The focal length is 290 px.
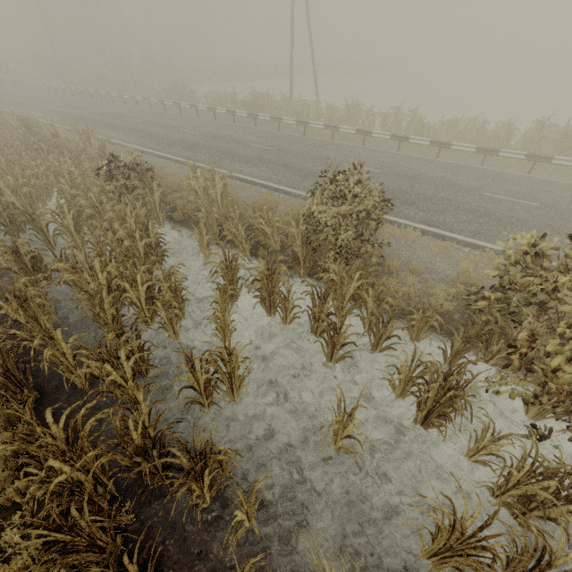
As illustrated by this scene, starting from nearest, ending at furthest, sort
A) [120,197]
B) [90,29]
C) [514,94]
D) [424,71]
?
[120,197]
[514,94]
[90,29]
[424,71]

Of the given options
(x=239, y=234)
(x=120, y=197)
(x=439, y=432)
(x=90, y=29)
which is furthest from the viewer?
(x=90, y=29)

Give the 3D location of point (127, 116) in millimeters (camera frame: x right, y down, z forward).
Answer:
(-11986, -12797, 21609)

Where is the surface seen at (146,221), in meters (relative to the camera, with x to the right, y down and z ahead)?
(-3.76, -1.74, 7.69)

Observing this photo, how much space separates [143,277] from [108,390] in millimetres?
2265

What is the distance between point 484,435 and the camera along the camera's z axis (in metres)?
4.18

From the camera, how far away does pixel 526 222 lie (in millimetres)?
9188

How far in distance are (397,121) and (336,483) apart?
18970 mm

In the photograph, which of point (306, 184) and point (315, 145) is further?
point (315, 145)

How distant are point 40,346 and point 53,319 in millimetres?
2624

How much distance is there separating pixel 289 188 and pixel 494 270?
8260 mm

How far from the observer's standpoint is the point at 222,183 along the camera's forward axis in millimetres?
9461

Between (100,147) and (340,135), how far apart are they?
1330cm

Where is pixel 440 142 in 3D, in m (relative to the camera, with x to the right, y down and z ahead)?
(7.48, -6.96, 13.87)

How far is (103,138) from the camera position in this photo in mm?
13102

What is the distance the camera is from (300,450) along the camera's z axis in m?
4.71

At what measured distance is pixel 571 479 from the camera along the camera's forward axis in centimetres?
314

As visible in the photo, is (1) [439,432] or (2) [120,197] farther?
(2) [120,197]

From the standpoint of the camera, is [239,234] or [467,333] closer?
[467,333]

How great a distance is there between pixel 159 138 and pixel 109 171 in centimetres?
907

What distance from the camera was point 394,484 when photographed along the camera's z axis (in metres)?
4.38

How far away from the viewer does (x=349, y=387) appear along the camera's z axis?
18.4ft

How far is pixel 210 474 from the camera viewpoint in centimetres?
374
